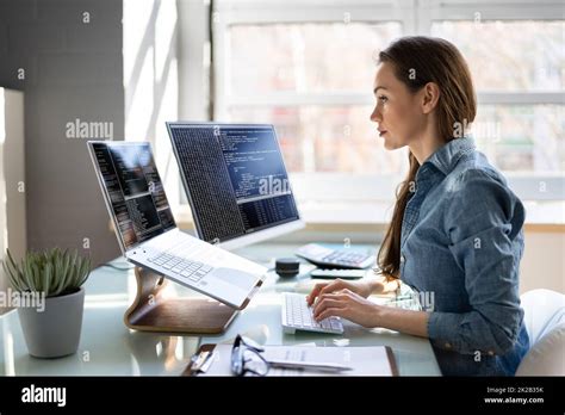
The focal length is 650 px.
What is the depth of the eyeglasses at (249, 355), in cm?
100.5
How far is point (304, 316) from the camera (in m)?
1.246
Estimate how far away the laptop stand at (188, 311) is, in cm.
131.4
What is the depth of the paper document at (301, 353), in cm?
104.2
